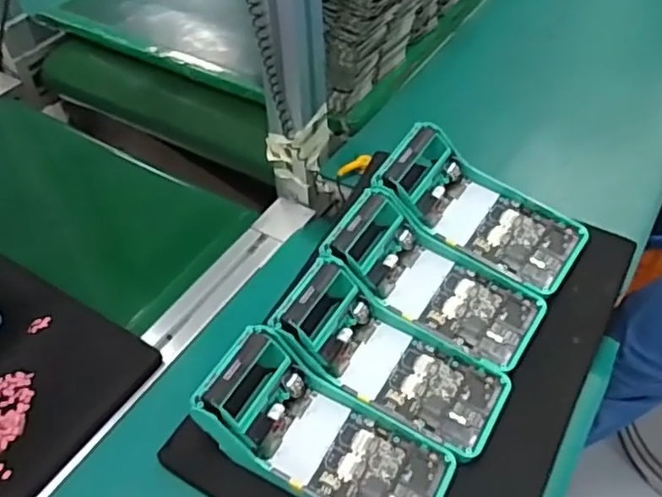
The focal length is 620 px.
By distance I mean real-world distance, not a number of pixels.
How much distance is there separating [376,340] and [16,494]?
27.8 centimetres

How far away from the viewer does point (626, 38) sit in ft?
2.355

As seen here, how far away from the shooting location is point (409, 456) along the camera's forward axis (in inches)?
16.76

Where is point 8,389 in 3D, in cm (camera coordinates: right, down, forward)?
(-24.9, 10.8, 47.5)

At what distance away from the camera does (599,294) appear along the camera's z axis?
50.1 cm

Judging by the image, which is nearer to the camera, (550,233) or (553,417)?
(553,417)

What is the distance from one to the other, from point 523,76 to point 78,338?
0.574 m

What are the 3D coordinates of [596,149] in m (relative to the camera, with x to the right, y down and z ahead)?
(0.274, -0.102, 0.636)

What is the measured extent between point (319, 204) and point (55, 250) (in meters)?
0.542

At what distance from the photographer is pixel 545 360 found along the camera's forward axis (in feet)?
1.545

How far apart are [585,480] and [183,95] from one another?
1048 mm

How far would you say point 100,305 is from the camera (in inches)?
41.25

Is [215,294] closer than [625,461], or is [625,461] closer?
[215,294]

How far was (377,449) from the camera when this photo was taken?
1.407 ft

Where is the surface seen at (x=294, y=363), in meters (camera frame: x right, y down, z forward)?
(-0.026, 0.082, 0.441)

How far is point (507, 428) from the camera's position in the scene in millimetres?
440

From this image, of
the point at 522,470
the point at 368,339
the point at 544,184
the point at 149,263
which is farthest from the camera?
the point at 149,263

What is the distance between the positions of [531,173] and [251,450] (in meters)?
0.414

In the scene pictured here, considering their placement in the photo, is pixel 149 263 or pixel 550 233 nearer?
pixel 550 233

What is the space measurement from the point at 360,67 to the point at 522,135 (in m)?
0.203

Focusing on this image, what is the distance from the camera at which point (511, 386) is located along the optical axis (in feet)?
1.481

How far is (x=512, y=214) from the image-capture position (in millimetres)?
532

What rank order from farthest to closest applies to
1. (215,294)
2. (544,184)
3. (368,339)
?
(544,184) → (215,294) → (368,339)
